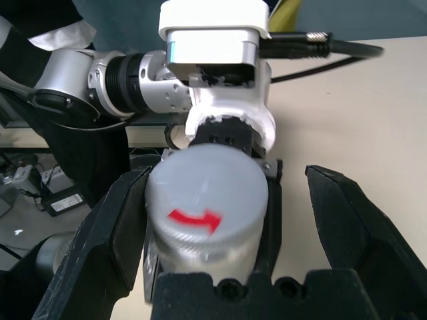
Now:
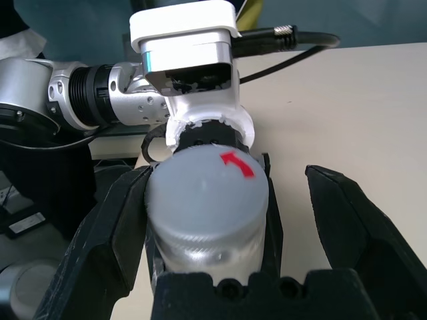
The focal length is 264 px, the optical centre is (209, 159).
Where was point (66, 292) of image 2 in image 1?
on the gripper
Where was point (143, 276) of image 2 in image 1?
hidden
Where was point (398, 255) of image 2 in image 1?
on the gripper
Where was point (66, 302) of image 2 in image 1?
on the gripper
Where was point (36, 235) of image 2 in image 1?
[74, 214]
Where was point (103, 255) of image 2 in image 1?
on the gripper
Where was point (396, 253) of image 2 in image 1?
on the gripper
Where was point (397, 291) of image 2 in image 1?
on the gripper
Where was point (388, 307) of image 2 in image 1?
on the gripper
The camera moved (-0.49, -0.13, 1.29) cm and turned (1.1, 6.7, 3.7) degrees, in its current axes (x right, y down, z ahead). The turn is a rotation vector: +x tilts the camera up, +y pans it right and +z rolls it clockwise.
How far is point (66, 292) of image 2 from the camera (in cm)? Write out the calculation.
Match in image 1: it moves with the camera, so can't triangulate
Depth ~ 6.3 cm
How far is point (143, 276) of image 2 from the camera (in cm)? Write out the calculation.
Match in image 1: hidden, so can't triangulate
Depth ~ 24.3 cm
